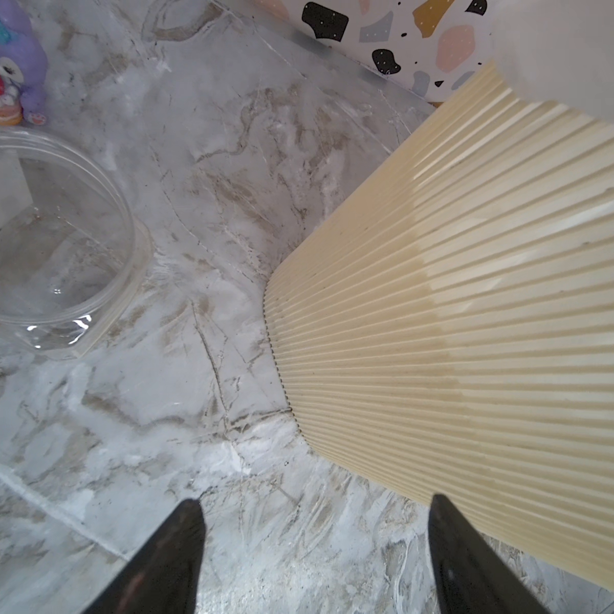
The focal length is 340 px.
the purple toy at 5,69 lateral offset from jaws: 0.193 m to the left
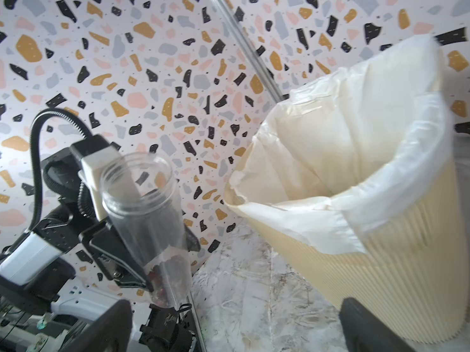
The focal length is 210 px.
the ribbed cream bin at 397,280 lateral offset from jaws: 0.161 m to the right
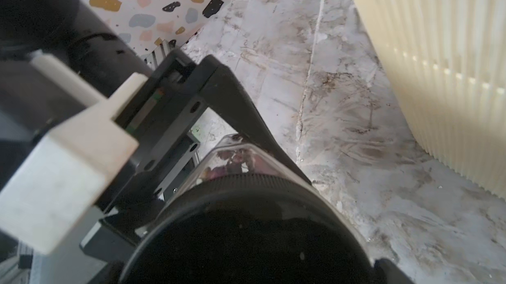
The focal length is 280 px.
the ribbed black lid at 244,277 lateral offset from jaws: 0.002 m to the left
